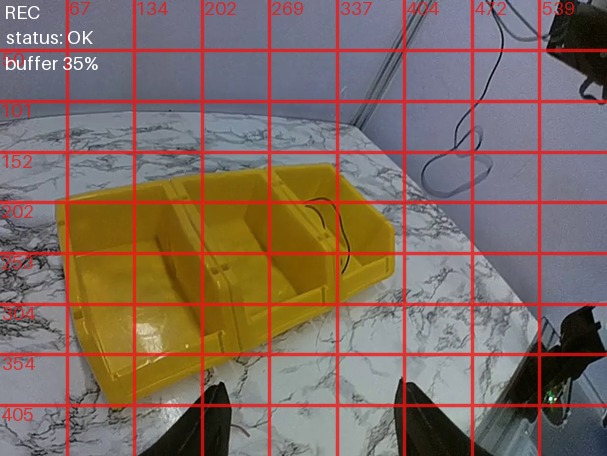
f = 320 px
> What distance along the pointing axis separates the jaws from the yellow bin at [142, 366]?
7.9 cm.
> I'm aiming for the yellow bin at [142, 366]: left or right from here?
Left.
